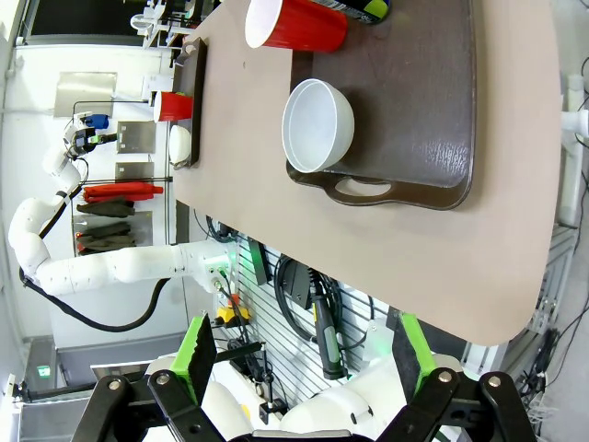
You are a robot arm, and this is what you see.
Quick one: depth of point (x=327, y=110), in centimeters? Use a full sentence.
In camera coordinates, point (x=327, y=110) has a depth of 41.4 centimeters.

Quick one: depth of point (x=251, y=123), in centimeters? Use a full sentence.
Measured from the camera, point (x=251, y=123) is 62.2 centimeters away.

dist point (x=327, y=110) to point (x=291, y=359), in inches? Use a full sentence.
The straight-line distance between point (x=327, y=110) and point (x=291, y=359) is 26.3 inches.

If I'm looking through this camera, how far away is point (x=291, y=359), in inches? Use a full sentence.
The z-distance from the camera to point (x=291, y=359) is 33.5 inches.

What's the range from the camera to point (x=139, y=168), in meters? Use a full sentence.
Point (x=139, y=168) has a depth from the camera of 3.634 meters.

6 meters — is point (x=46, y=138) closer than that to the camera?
Yes.

